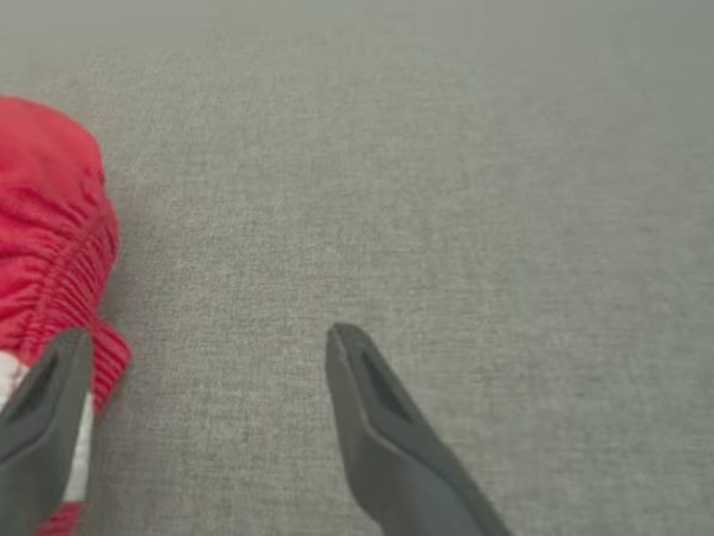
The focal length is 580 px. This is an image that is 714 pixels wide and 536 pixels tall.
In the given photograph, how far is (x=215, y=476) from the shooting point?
0.424 ft

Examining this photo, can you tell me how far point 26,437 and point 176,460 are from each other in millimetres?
67

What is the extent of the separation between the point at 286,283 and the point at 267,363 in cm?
2.8

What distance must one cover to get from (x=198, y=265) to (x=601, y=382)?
4.23 inches

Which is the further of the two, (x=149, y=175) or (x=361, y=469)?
(x=149, y=175)

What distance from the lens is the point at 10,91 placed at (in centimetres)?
26.0

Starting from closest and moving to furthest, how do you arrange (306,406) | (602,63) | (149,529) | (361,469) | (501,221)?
1. (361,469)
2. (149,529)
3. (306,406)
4. (501,221)
5. (602,63)

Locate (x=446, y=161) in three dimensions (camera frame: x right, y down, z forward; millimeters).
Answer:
(27, -34, 204)

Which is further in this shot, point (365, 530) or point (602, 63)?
point (602, 63)

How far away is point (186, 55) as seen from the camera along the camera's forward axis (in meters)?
0.276

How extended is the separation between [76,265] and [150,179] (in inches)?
3.17

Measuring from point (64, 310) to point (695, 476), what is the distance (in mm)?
137

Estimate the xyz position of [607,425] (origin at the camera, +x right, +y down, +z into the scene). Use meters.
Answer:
(0.052, 0.034, 0.141)

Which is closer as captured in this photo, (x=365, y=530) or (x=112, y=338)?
(x=365, y=530)

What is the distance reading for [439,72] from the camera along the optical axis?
0.246 metres

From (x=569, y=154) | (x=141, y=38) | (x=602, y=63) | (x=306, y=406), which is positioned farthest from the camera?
(x=141, y=38)

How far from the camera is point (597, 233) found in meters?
0.181

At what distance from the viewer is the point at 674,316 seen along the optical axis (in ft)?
0.529

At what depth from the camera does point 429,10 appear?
0.957ft

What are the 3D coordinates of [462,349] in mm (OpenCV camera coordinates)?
(25, 20, 154)

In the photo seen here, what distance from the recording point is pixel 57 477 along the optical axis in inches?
2.89

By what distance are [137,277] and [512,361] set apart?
105mm

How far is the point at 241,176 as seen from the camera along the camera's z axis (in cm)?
20.2
